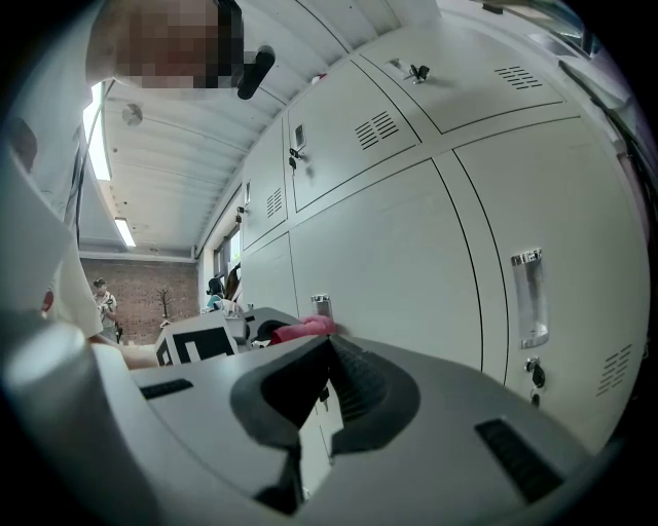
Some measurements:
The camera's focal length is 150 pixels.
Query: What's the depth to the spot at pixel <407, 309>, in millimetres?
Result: 175 millimetres, roughly.
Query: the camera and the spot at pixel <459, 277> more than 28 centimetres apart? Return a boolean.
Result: false
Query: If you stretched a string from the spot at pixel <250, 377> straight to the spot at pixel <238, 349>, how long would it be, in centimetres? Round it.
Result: Roughly 11 centimetres in a straight line.
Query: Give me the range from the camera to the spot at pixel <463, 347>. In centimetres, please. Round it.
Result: Close to 13 centimetres.
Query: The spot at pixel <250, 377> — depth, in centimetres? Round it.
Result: Around 5 centimetres.
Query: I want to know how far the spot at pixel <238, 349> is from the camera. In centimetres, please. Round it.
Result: Close to 14 centimetres.
